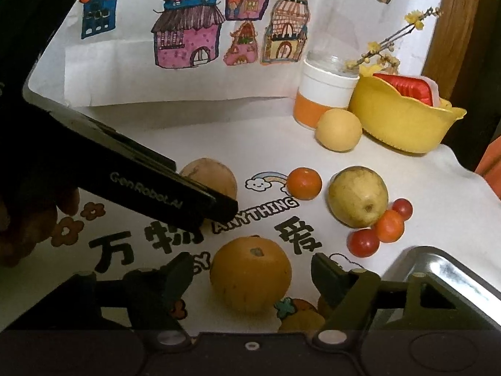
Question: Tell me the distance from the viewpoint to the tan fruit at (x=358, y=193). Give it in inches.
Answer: 8.2 inches.

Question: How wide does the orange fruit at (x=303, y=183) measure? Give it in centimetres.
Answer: 3.3 centimetres.

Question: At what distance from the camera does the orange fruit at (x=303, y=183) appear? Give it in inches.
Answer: 9.7 inches.

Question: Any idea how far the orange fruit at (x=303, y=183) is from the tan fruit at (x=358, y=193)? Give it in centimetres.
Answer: 5.5 centimetres.

